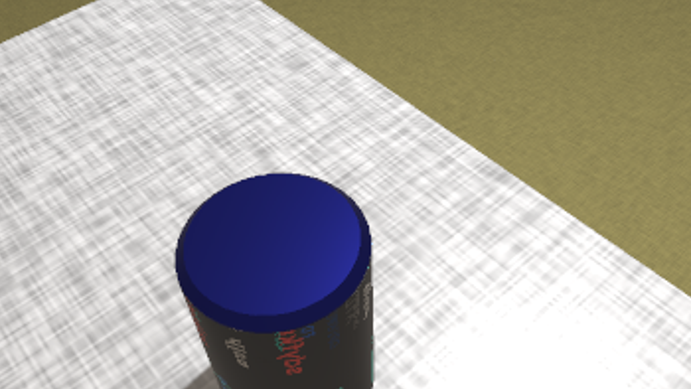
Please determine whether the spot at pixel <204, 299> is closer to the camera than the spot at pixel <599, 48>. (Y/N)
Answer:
Y.
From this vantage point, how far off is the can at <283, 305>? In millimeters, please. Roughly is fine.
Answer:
238 millimetres.
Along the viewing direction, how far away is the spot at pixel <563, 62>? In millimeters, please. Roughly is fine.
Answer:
1620 millimetres.
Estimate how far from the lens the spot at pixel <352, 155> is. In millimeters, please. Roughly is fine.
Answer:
437 millimetres.
